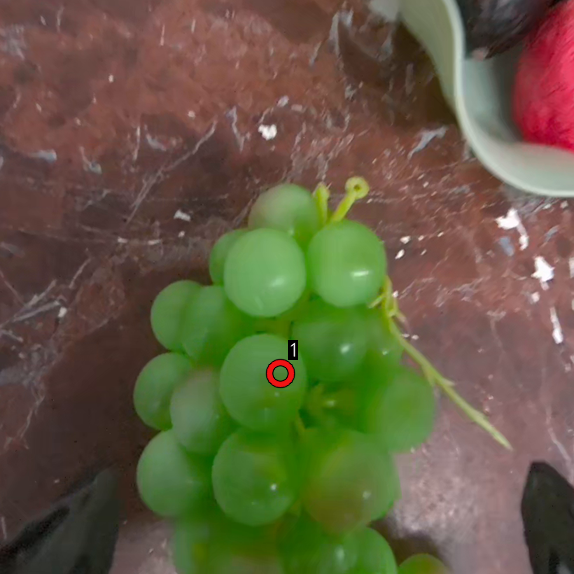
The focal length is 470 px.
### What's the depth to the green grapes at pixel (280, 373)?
10.0 cm.

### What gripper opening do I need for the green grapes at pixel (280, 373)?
1.8 cm.

